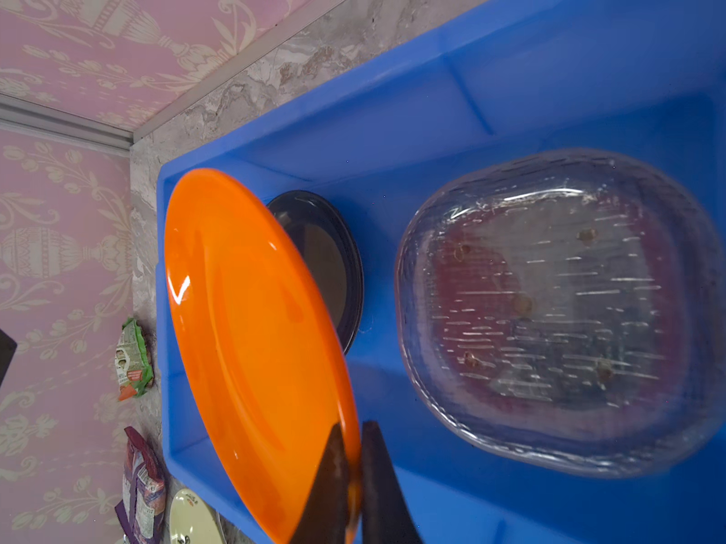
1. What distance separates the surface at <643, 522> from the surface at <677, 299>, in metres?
Approx. 0.114 metres.
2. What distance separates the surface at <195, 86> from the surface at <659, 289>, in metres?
Approx. 0.522 metres.
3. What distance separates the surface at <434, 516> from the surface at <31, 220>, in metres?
Approx. 0.701 metres.
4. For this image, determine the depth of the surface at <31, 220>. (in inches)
Approx. 19.2 inches.
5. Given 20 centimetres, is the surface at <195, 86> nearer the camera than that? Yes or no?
No.
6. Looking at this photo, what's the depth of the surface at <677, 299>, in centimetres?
Approx. 12.6 centimetres.
